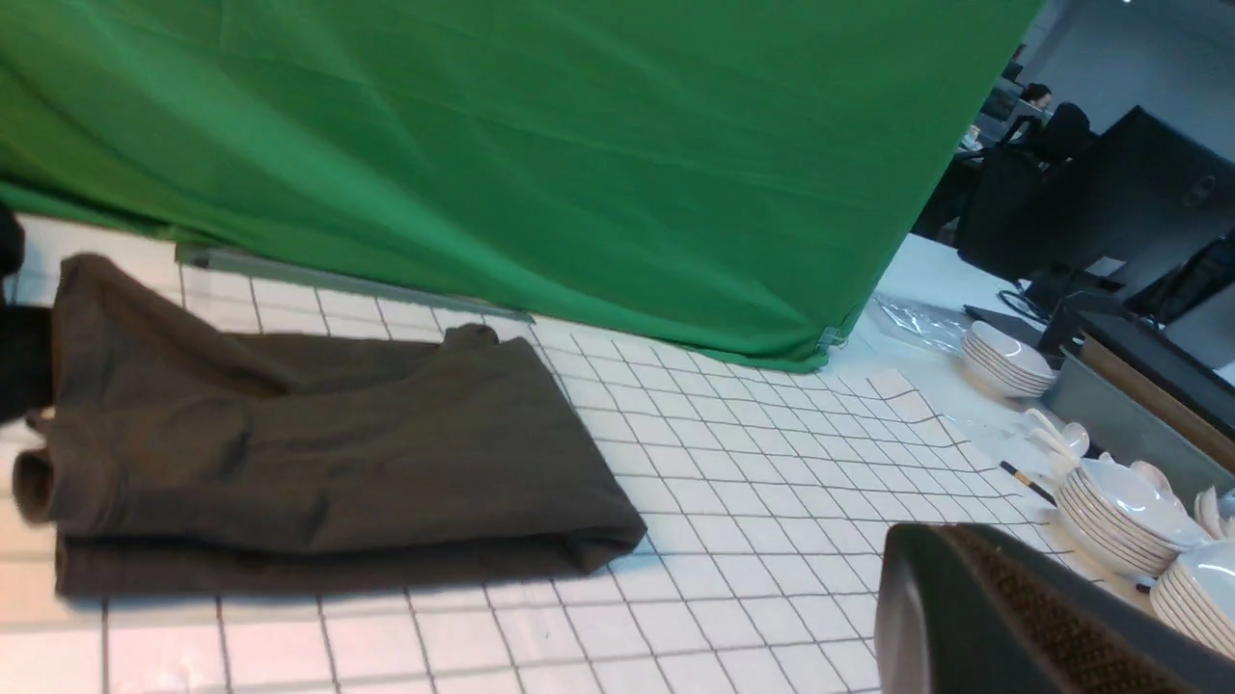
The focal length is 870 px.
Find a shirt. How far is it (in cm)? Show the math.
Location: (290, 452)
Endpoints: (50, 420), (645, 526)
Size in pixels = √((645 − 50)² + (526 − 420)²) = 604 px
Physical size ≈ 32.4 cm
Depth = focal length × physical size / size in pixels = 870 × 32.4 / 604 = 46.7 cm
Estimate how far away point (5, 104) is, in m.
0.573
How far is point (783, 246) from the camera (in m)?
0.907
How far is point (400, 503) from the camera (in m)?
0.468
